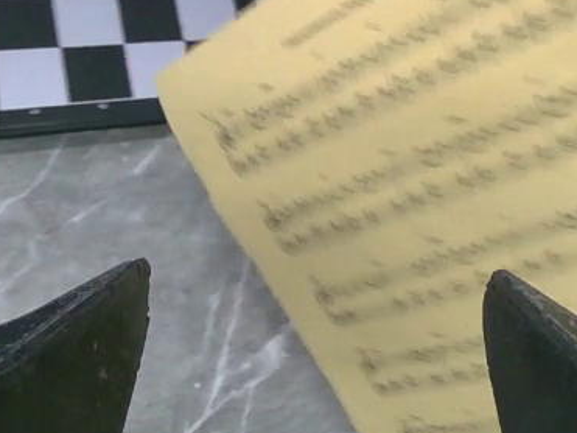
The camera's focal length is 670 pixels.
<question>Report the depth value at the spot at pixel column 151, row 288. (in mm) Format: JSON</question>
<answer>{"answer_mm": 383}</answer>
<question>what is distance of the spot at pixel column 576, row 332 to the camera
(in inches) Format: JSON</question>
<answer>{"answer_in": 3.9}</answer>
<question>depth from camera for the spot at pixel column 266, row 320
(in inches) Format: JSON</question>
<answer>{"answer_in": 15.5}</answer>
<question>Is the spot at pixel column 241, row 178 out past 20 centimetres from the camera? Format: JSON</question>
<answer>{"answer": true}</answer>
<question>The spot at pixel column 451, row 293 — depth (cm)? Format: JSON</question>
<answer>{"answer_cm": 28.3}</answer>
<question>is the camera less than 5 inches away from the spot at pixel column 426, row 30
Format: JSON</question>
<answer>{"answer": false}</answer>
